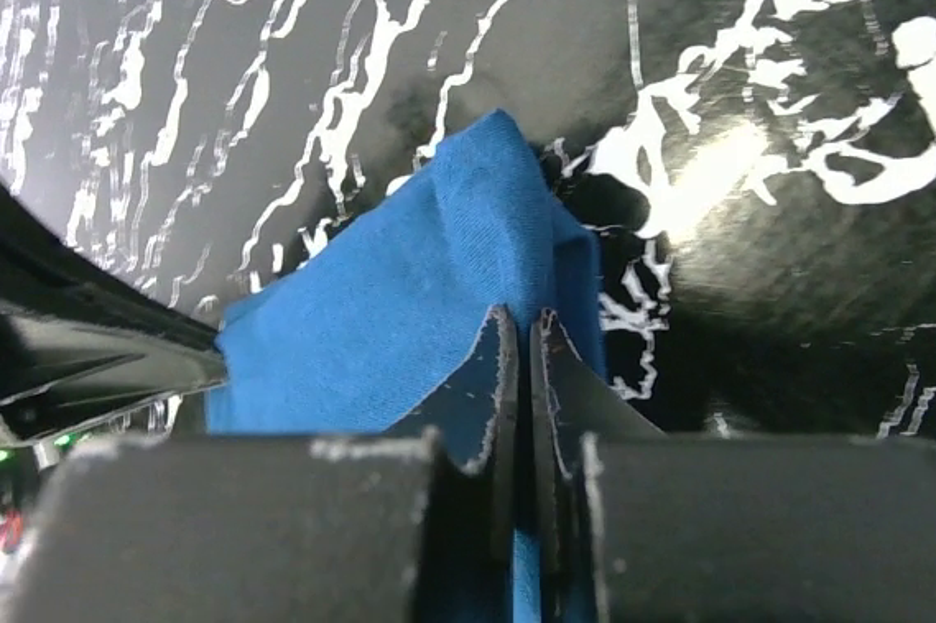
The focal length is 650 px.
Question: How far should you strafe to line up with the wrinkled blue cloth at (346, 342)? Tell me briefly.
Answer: 5.7 centimetres to the left, approximately.

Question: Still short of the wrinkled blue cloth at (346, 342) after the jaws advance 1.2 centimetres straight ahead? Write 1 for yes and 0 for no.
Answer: 1

